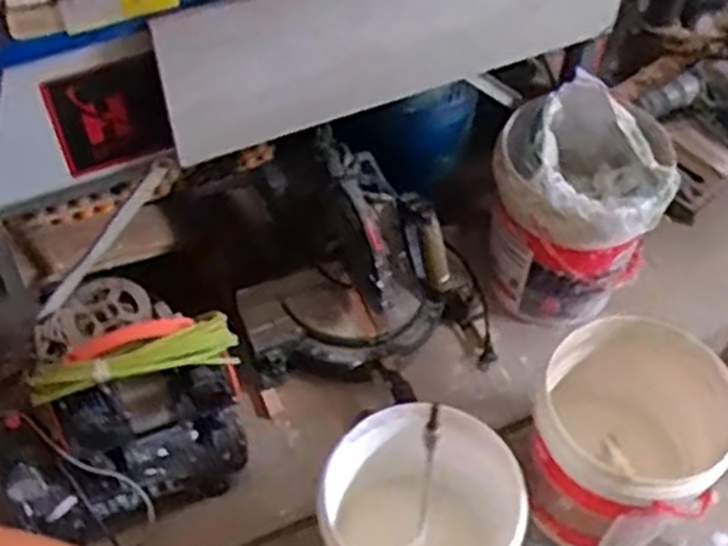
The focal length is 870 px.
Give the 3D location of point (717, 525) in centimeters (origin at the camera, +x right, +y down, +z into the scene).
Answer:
(67.9, 48.5, 167.4)

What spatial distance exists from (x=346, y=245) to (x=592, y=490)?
2.438ft

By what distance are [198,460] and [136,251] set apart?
1.654ft

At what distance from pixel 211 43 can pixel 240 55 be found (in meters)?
0.046

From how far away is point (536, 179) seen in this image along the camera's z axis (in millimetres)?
1634

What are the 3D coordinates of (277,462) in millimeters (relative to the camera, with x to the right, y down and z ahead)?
(-179, 391, 1784)

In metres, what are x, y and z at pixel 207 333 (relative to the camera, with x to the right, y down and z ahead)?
(-0.242, 0.093, 1.338)

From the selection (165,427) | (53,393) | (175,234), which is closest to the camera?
(53,393)

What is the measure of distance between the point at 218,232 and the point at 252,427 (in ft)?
1.394

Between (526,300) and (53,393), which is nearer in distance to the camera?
(53,393)

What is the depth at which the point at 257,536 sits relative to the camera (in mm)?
1635

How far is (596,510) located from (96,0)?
3.683ft

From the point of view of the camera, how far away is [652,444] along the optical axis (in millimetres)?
1606

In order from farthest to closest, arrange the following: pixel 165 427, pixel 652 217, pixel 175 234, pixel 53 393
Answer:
pixel 175 234, pixel 652 217, pixel 165 427, pixel 53 393

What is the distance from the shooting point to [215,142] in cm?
137.4

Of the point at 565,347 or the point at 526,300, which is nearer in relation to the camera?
the point at 565,347

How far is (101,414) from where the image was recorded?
130.6 centimetres

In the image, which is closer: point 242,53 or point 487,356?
point 242,53

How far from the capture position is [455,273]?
182.3cm

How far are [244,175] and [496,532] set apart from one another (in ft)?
3.347

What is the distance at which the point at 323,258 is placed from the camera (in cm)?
192.4

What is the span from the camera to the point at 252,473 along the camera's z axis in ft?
5.845

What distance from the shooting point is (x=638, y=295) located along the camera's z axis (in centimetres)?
224.3
